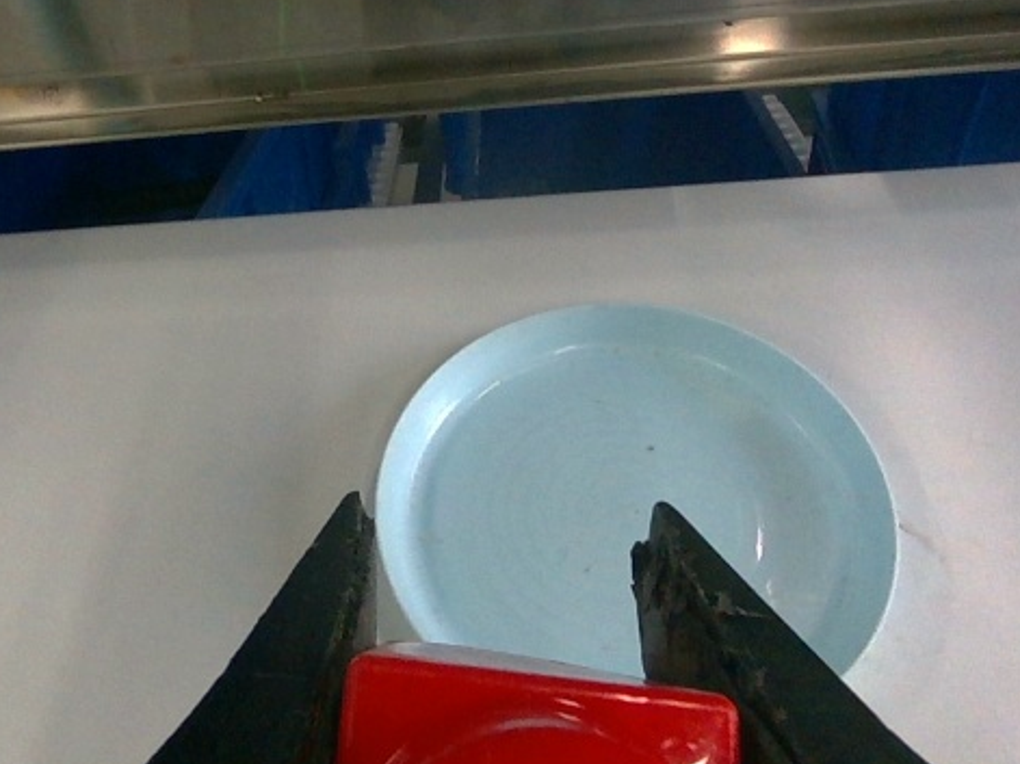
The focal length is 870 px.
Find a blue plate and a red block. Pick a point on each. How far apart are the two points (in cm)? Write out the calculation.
Blue plate: at (637, 485), depth ≈ 33.5 cm
Red block: at (538, 749), depth ≈ 6.4 cm
Gap across the image ≈ 7.9 cm
Depth gap = 33.5 − 6.4 = 27.1 cm
Straight-line distance = √(gap across the image² + depth gap²) = √(7.9² + 27.1²) = 28.2 cm
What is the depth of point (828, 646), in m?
0.279
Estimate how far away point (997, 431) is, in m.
0.337
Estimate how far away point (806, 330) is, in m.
0.383
